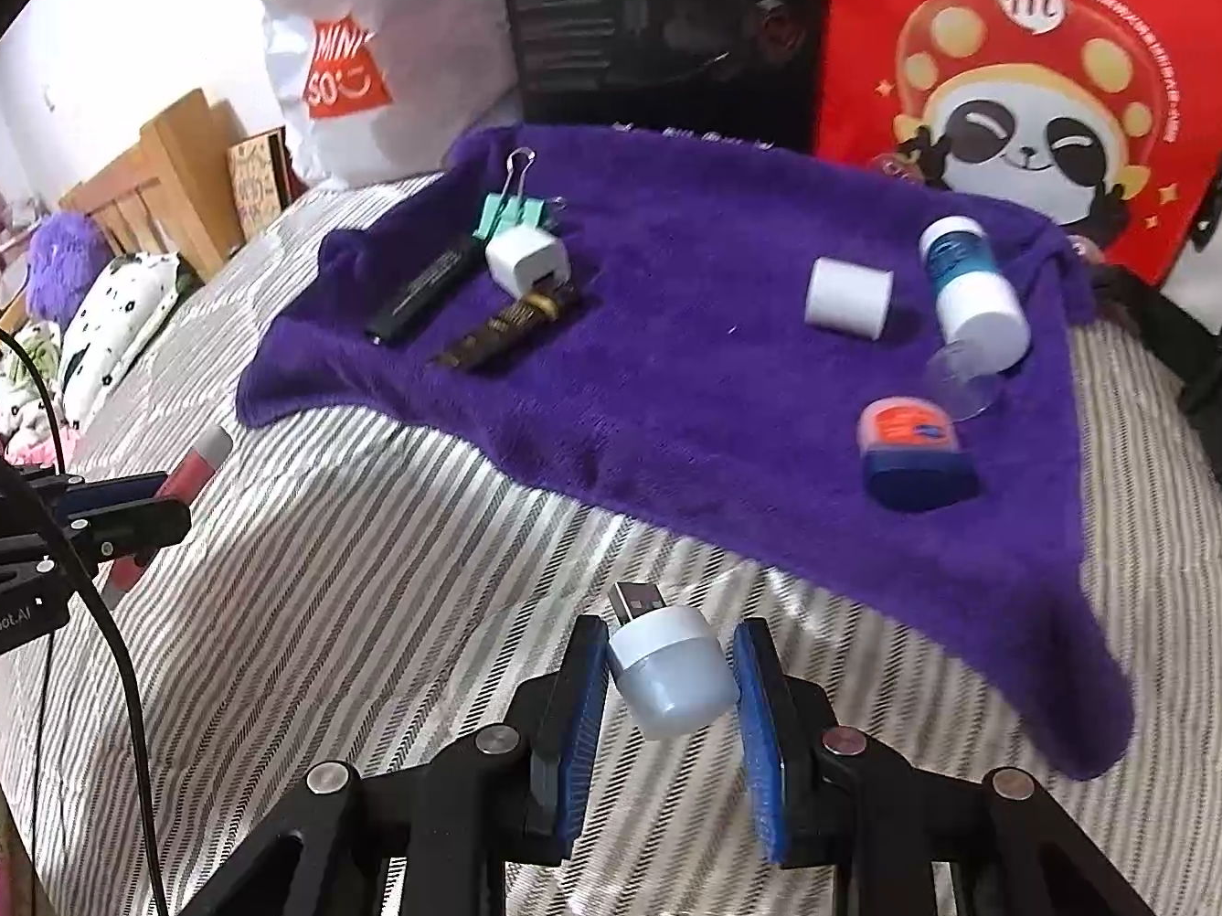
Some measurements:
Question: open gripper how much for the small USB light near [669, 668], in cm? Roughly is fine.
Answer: 2 cm or so.

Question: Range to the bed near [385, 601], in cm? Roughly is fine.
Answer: The depth is 17 cm.

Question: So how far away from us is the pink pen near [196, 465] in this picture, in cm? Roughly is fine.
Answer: It's about 15 cm away.

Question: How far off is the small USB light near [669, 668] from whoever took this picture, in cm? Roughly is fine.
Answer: 10 cm or so.

